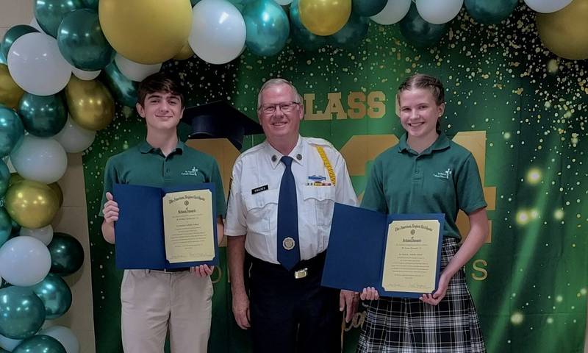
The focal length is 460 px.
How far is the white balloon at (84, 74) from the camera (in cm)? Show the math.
Edge pixels: (71, 69), (100, 73)
Real span ≈ 13.4 cm
Span in pixels = √((100 − 71)² + (73 − 69)²) = 29 px
Distance from the camera = focal length × real span ÷ span in pixels = 460 × 13.4 ÷ 29 = 212.6 cm
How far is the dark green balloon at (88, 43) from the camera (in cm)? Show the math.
Edge pixels: (84, 8), (85, 70)
Real span ≈ 25.8 cm
Span in pixels = √((85 − 84)² + (70 − 8)²) = 62 px
Distance from the camera = focal length × real span ÷ span in pixels = 460 × 25.8 ÷ 62 = 191.4 cm
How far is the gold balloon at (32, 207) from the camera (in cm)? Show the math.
Edge pixels: (4, 204), (60, 204)
Real span ≈ 26.9 cm
Span in pixels = 60 − 4 = 56 px
Distance from the camera = focal length × real span ÷ span in pixels = 460 × 26.9 ÷ 56 = 221.0 cm
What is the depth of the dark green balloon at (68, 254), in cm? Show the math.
Edge pixels: (65, 233), (65, 276)
Real span ≈ 22.7 cm
Span in pixels = 276 − 233 = 43 px
Distance from the camera = focal length × real span ÷ span in pixels = 460 × 22.7 ÷ 43 = 242.8 cm
